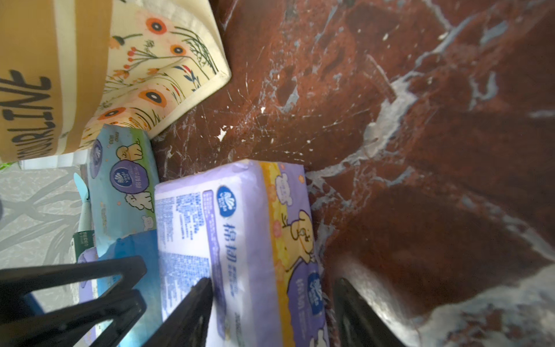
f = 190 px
[request] Can you tell how far point (366,84) is from the camera (inches)?
[reply] 4.1
[request] Between point (116,306) and point (410,22), what's the distance (inches)?
[reply] 8.1
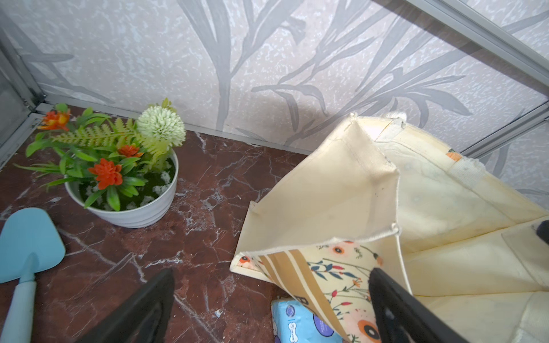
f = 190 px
[request] Can you tell how far point (130,233) is from the camera (inches)?
[reply] 13.0
[request] Between point (411,183) and point (332,241), what's the distance (inches)?
[reply] 8.8
